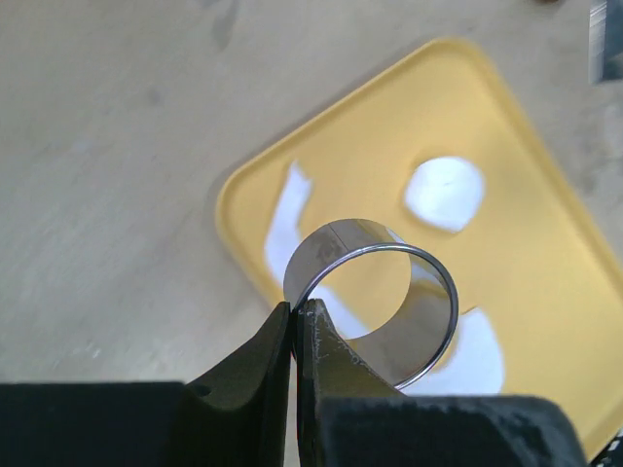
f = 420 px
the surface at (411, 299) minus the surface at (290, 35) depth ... -0.117m
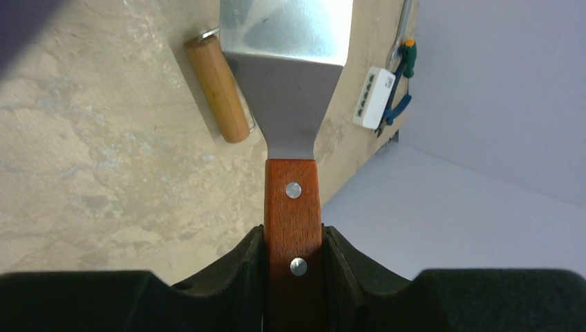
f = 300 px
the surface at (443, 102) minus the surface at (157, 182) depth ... 0.345m
